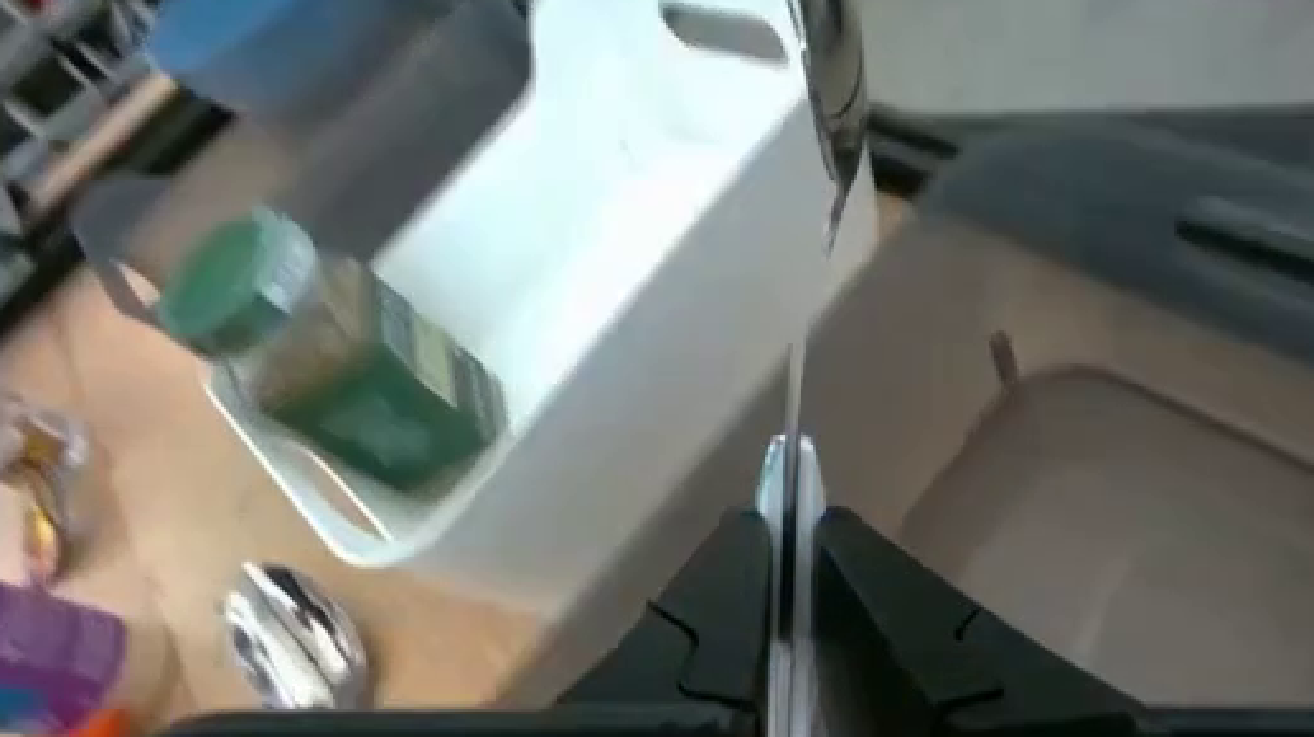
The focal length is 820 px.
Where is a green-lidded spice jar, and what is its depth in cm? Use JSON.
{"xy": [339, 359], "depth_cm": 23.3}
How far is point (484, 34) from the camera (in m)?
0.32
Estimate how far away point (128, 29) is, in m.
1.74
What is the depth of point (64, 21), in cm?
167.6
